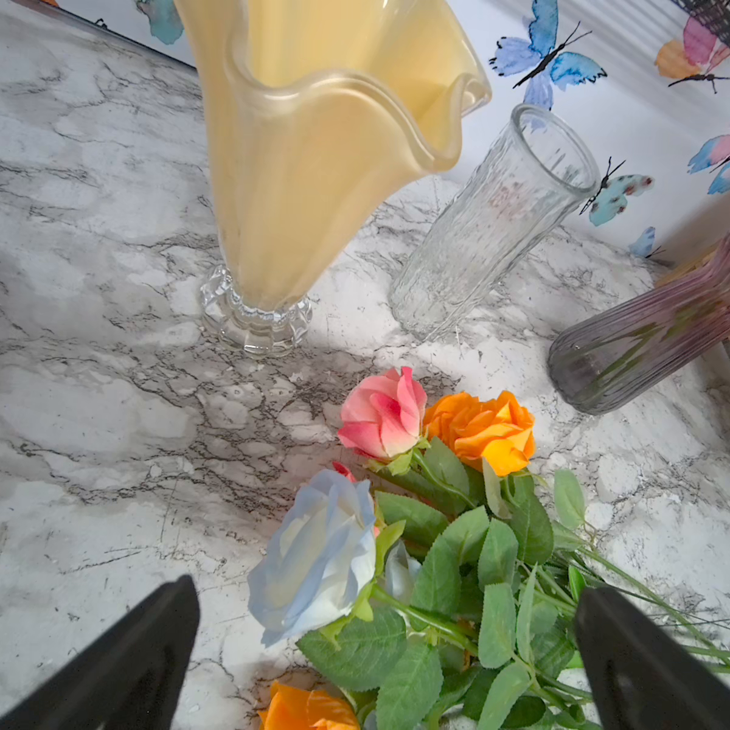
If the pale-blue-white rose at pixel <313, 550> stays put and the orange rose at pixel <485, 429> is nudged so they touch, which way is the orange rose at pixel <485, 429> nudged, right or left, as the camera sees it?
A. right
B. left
B
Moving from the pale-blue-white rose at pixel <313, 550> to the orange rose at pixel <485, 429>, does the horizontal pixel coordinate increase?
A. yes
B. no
A
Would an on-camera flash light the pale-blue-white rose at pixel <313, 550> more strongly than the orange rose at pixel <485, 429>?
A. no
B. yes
B
